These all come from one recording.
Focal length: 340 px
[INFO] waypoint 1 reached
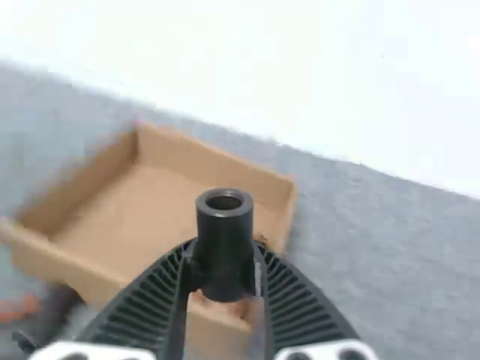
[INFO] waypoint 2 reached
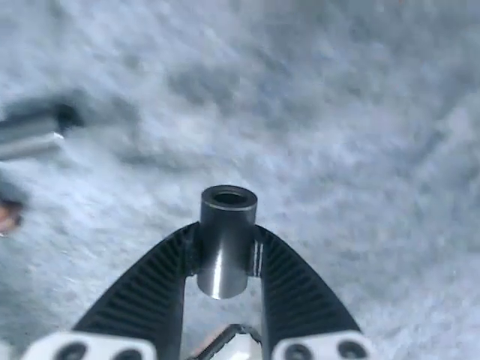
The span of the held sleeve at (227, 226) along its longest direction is 39 millimeters.
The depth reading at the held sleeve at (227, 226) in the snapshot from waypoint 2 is 107 millimeters.
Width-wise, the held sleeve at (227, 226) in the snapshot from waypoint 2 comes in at 21 millimeters.
